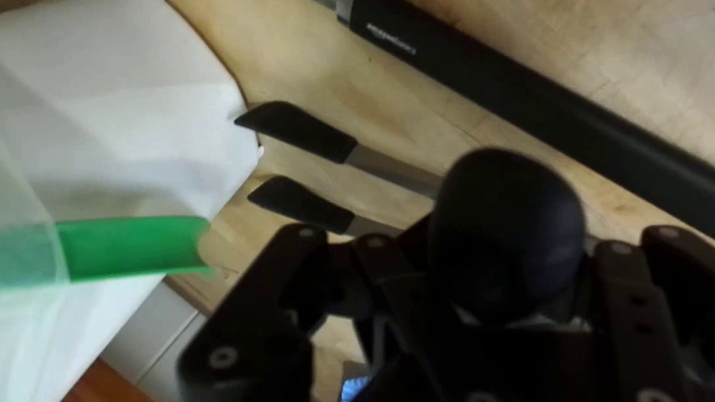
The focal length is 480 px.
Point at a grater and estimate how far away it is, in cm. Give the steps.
Pixel: (504, 218)
Edge pixels: (433, 208), (577, 272)
Apparent size = √((577 − 433)² + (272 − 208)²) = 158 px
Real size ≈ 3.6 cm
Distance = focal length × real size ÷ apparent size = 480 × 3.6 ÷ 158 = 10.9 cm
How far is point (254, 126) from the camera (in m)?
0.296
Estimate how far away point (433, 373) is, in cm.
7.6
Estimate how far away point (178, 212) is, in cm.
27.1
